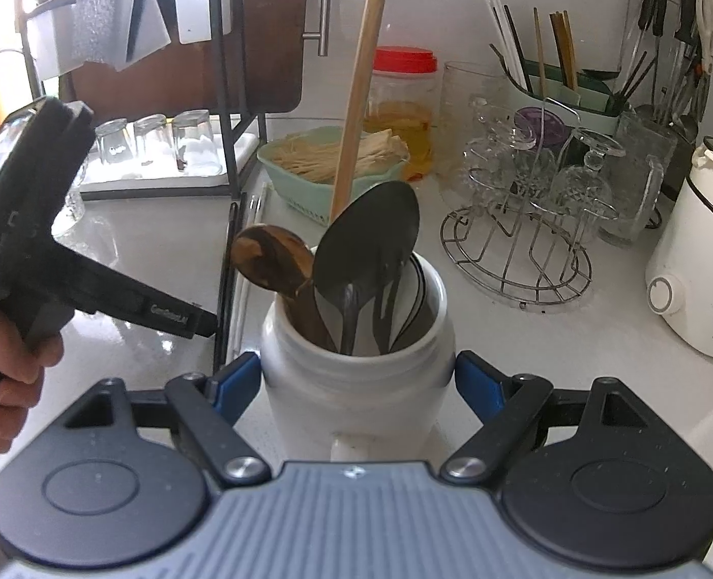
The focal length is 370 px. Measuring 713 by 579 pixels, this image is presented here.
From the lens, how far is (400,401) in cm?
11.3

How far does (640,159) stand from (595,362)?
226 millimetres

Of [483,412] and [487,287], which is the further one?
[487,287]

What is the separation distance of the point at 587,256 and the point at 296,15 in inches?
17.99

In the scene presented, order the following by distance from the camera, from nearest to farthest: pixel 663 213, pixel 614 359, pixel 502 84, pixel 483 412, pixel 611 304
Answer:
pixel 483 412 < pixel 614 359 < pixel 611 304 < pixel 502 84 < pixel 663 213

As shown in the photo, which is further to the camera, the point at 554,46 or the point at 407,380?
the point at 554,46

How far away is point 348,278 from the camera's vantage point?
11.3 cm

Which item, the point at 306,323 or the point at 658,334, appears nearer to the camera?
the point at 306,323

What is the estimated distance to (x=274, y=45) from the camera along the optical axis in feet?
1.292

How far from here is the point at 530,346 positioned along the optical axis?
0.953ft

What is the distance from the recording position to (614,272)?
362 millimetres

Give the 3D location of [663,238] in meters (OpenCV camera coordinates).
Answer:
(0.339, -0.050, 0.311)

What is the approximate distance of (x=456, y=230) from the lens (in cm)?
39.1

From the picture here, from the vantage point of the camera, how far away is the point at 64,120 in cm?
10.6

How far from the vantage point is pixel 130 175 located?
1.523 feet

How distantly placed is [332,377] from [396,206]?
0.054 meters

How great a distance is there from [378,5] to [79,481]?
170 millimetres

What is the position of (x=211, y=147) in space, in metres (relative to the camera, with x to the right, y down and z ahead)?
(-0.197, -0.191, 0.458)

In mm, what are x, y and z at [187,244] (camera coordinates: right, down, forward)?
(-180, -46, 372)

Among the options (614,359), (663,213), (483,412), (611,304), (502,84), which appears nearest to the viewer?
(483,412)

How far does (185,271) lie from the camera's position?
1.127 feet

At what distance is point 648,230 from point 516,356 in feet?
1.214

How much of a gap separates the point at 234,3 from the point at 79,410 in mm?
448
